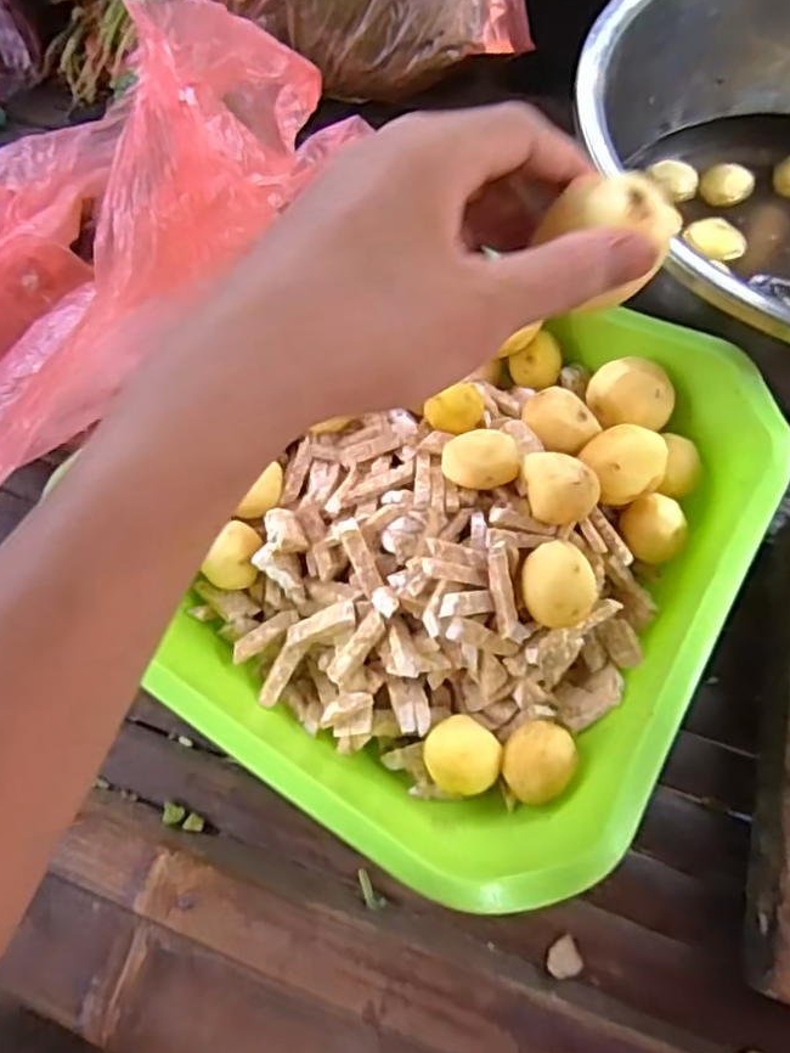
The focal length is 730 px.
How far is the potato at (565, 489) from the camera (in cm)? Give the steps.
Edge pixels: (524, 489), (600, 489)
Actual span ≈ 3.3 cm
Apparent span = 600 - 524 = 76 px
Distance from the camera = focal length · actual span / apparent span = 730 · 3.3 / 76 = 31.7 cm
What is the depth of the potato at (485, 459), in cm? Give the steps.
Edge pixels: (440, 461), (521, 461)
Actual span ≈ 3.7 cm
Apparent span = 521 - 440 = 81 px
Distance from the camera = focal length · actual span / apparent span = 730 · 3.7 / 81 = 33.3 cm
